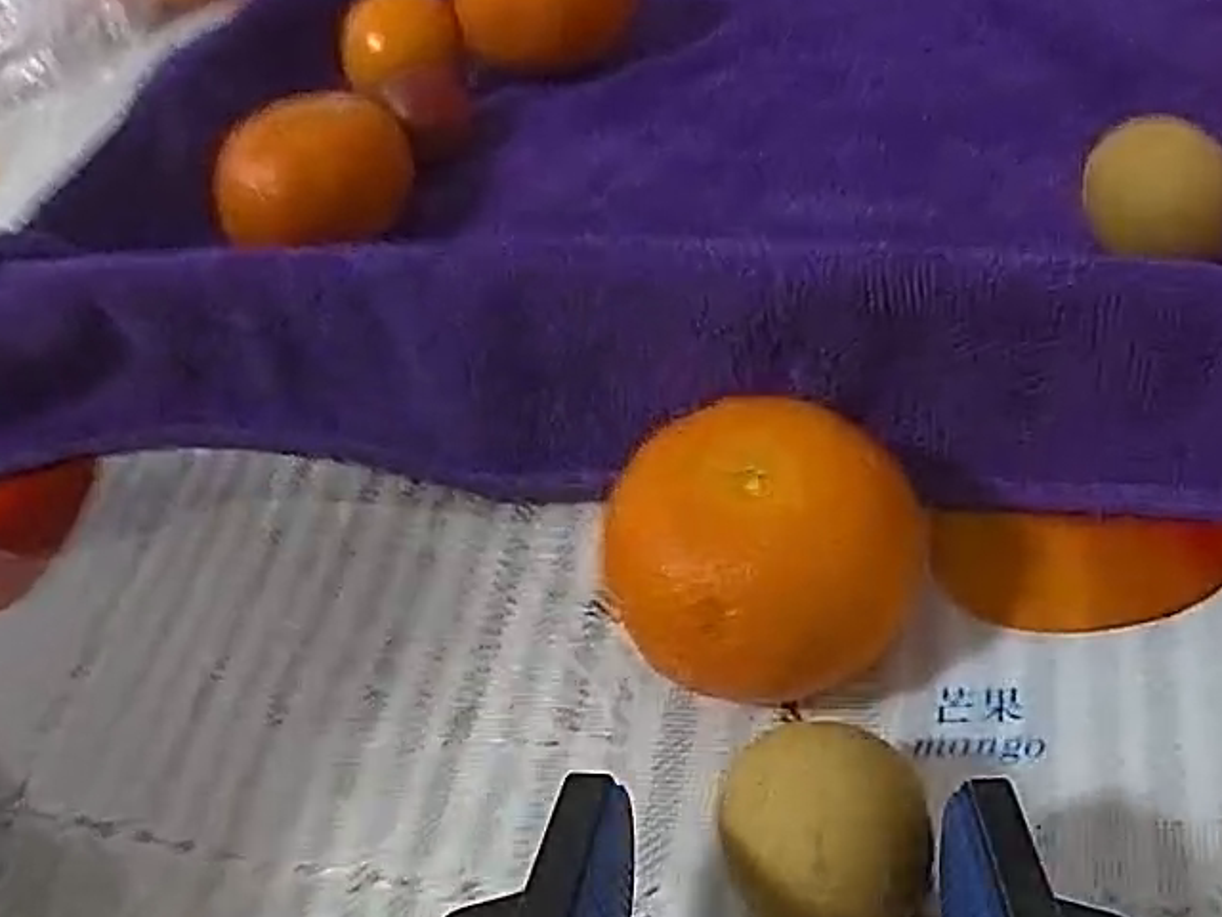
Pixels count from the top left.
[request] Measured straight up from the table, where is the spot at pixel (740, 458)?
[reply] About 2.9 centimeters
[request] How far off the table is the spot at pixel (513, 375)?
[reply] About 2.4 centimeters
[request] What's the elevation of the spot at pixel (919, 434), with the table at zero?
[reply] About 1.6 centimeters
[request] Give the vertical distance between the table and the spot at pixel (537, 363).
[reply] About 2.6 centimeters
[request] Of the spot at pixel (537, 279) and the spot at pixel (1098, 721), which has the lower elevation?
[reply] The spot at pixel (1098, 721)
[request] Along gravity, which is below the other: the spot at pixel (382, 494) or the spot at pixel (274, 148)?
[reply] The spot at pixel (382, 494)
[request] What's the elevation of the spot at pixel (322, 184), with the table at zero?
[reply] About 2.7 centimeters
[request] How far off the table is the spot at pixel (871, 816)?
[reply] About 1.9 centimeters
